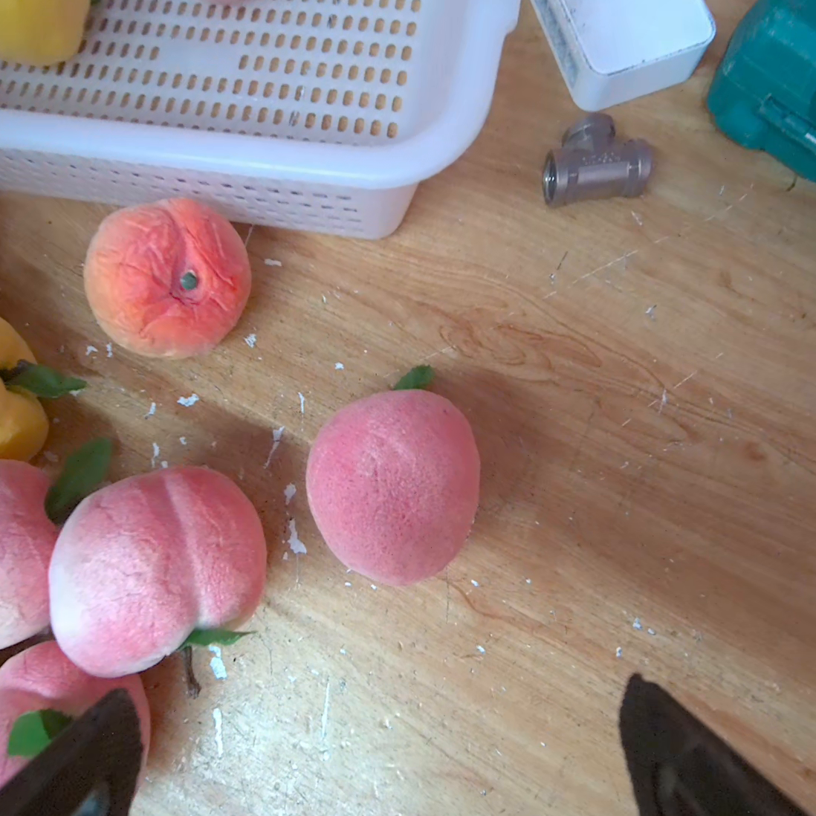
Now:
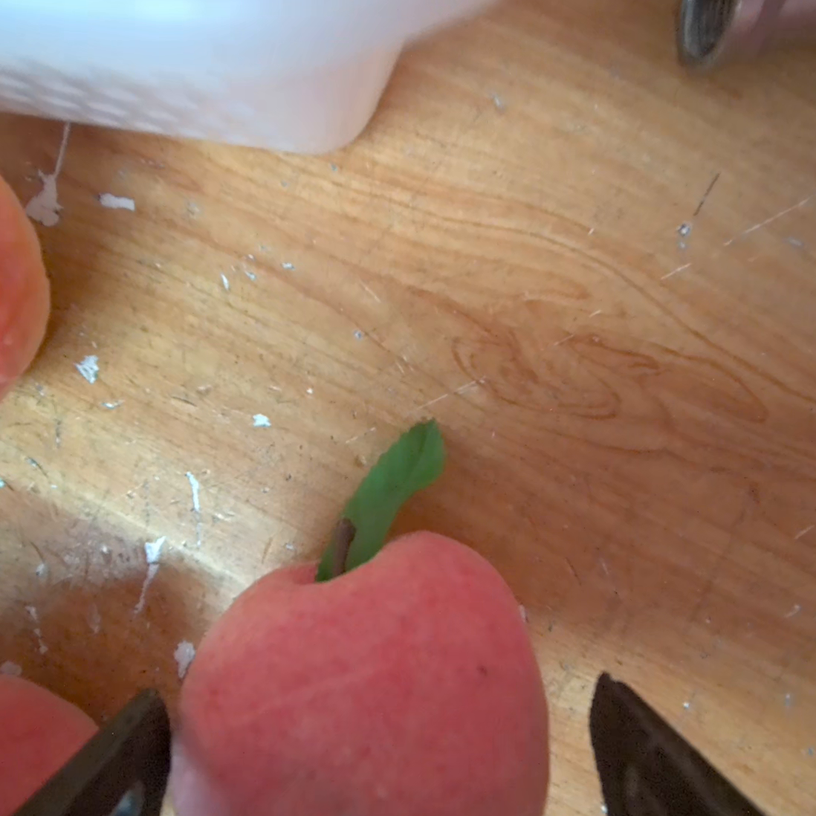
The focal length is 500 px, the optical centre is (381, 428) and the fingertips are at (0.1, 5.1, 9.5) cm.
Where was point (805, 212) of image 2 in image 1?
[611, 268]
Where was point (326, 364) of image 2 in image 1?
[374, 338]
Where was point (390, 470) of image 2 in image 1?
[406, 381]
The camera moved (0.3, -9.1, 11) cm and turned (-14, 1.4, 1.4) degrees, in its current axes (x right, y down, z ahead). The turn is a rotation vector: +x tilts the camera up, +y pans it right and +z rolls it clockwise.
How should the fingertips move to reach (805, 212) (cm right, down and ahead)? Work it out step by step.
Same point in image 1: (611, 268)
Lens distortion: small
With the camera's turn undone = (611, 268) rotated by (14, -1.4, -1.4) degrees = (617, 115)
Shift in x = 617 - 805 = -188 px
Pixels from centre = 617 - 381 = 236 px
Depth = (focal length · move right - pixels from centre · move ahead) / shift = (500 · 0.3 - 236 · 11) / (-188) = (150 - 2596) / (-188) = -2446 / (-188) = 13.0 cm
Right of the camera ≈ 11.1 cm
Down from the camera ≈ -5.2 cm
From the fingertips = (right, down, depth) - fingertips = (11.1, -5.2, 13.0) - (0.1, 5.1, 9.5) = (11.0, -10.3, 3.5) cm
Between the fingers? no
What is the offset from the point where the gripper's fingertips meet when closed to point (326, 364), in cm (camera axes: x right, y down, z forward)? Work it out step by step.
Same point in image 1: (374, 338)
Lens distortion: small
With the camera's turn undone = (374, 338) rotated by (14, -1.4, -1.4) degrees = (357, 204)
Shift in y = 204 - 364 = -160 px
Pixels from centre = 204 - 428 = -224 px
Depth = (focal length · move down - pixels from centre · move ahead) / shift = (500 · (-9.1) - (-224) · 11) / (-160) = (-4550 - (-2464)) / (-160) = -2086 / (-160) = 13.0 cm
Right of the camera = (x - centre x) · depth / focal length = (326 - 381) · 13.0 / 500 = -1.4 cm
Down from the camera = (y - centre y) · depth / focal length = (364 - 428) · 13.0 / 500 = -1.7 cm
From the fingertips = (right, down, depth) - fingertips = (-1.4, -1.7, 13.0) - (0.1, 5.1, 9.5) = (-1.5, -6.8, 3.5) cm
Between the fingers? no
